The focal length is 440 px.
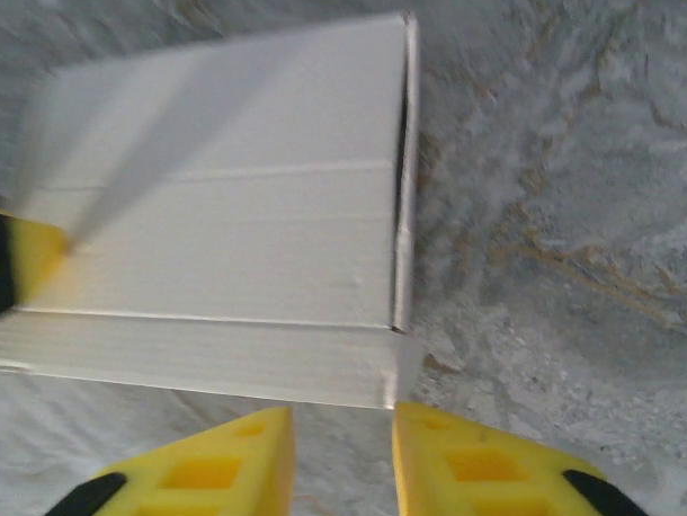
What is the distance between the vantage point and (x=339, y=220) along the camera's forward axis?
0.17 meters

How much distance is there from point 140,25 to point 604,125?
0.26 metres

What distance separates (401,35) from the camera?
0.608 ft

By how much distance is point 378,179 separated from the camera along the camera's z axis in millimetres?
168

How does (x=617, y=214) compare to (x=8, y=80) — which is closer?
(x=617, y=214)

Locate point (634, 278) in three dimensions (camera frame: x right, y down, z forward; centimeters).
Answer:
(10.9, 0.8, 16.4)

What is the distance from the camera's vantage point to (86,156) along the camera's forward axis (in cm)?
21.3

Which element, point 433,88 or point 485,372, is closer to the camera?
point 485,372

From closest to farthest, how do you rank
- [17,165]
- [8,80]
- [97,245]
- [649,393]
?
1. [649,393]
2. [97,245]
3. [17,165]
4. [8,80]

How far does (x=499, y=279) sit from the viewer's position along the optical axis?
177mm

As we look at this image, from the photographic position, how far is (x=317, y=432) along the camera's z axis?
181 mm

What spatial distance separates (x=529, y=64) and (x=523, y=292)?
0.337 feet

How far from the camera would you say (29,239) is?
0.572 ft

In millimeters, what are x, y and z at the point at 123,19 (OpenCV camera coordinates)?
(-138, -149, 272)

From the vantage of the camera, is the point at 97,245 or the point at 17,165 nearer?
the point at 97,245

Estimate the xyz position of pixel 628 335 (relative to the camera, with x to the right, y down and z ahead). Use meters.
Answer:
(0.104, 0.028, 0.160)

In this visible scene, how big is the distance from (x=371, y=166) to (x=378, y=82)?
0.123 feet

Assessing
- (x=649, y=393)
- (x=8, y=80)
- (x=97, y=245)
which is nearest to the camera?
(x=649, y=393)

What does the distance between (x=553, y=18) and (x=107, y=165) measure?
217 mm

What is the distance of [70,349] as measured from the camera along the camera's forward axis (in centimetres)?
18.3

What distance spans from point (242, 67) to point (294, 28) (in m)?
0.05

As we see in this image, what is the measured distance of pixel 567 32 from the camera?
0.638 ft

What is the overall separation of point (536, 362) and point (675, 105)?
4.60 inches
